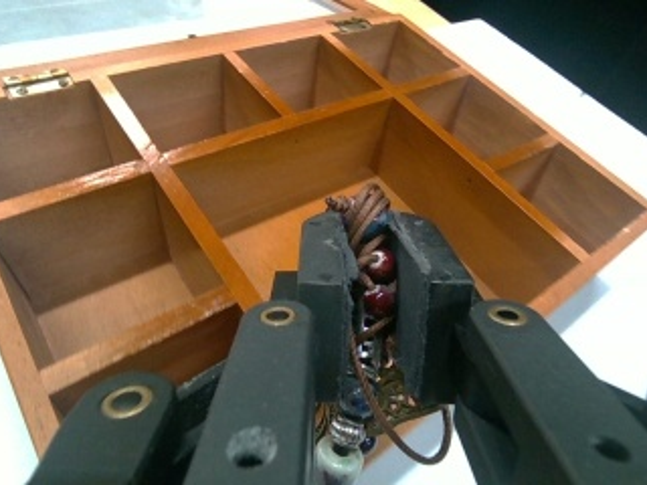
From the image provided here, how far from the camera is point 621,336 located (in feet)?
0.733

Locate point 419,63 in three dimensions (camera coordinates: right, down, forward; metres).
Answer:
(0.062, -0.115, 0.281)

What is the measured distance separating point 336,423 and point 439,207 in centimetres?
15.4

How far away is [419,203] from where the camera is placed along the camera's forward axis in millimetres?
240

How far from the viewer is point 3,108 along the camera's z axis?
0.175 m

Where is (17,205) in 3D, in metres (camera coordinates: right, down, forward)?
(-0.102, -0.012, 0.144)

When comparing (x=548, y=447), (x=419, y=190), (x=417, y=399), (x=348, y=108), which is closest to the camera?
(x=548, y=447)

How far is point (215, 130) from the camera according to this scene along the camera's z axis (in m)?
0.248

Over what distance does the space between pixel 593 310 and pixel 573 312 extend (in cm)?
1.4

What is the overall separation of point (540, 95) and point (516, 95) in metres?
0.024

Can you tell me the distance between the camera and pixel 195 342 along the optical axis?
138 millimetres

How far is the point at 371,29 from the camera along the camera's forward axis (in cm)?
27.1

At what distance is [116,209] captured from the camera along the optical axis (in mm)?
165

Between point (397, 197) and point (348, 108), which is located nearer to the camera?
point (348, 108)

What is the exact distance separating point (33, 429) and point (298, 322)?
0.082m

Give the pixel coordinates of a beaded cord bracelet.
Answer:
[373,275]

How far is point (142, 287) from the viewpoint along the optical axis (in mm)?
187

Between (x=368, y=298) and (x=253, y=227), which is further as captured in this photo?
(x=253, y=227)
